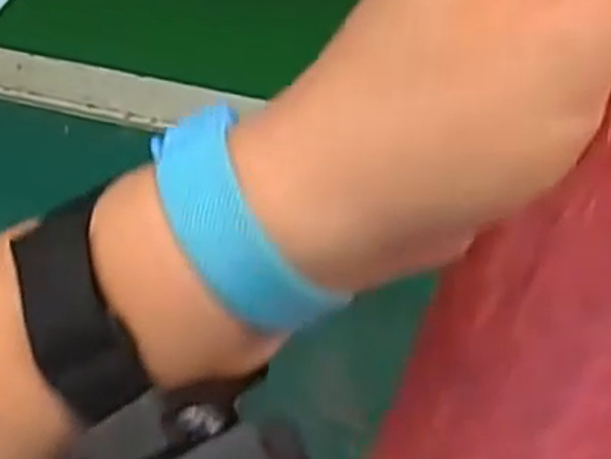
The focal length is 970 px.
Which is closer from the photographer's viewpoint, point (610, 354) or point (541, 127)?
point (541, 127)

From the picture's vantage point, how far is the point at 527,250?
260mm

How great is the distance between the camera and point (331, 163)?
21.5 centimetres

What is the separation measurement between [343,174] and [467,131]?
27mm

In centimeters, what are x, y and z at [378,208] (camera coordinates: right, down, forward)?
(1.5, -0.4, 21.5)

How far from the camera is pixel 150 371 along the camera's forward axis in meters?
0.238

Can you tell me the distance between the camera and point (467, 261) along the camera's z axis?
0.895 ft

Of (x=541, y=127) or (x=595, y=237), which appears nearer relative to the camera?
(x=541, y=127)

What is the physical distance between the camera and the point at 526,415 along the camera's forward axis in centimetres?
27.4

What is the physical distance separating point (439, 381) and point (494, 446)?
0.023 metres

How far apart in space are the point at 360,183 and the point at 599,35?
54 mm

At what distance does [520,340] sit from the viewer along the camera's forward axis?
269mm

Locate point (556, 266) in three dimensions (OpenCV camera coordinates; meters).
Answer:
(0.062, 0.009, 0.258)

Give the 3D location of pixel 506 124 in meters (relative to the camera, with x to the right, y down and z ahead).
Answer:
(0.040, -0.021, 0.207)

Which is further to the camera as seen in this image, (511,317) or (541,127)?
(511,317)

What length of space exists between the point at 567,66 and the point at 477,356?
0.319ft

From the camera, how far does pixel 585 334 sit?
261 mm

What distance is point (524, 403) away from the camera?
0.897 ft

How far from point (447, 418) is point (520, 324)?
0.126ft

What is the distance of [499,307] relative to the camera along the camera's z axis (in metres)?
0.269
